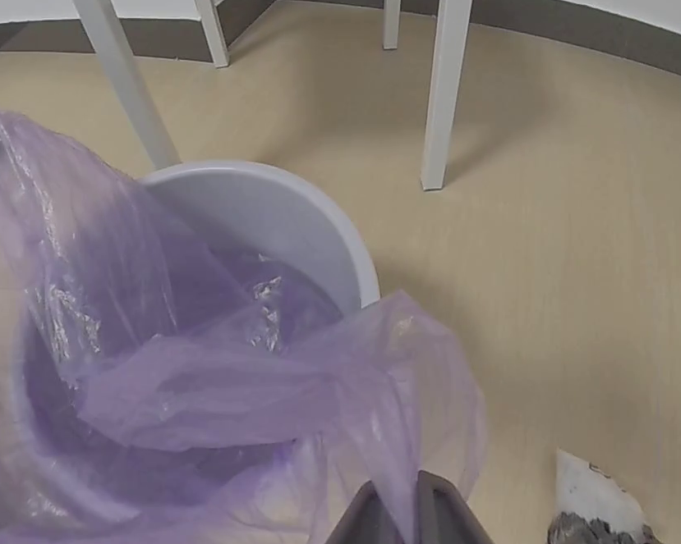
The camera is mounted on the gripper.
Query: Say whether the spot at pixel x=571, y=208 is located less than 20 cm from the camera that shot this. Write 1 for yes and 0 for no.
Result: 0
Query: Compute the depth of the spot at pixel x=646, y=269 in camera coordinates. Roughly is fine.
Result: That's 47 cm.
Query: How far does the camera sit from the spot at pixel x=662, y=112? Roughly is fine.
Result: 62 cm or so.
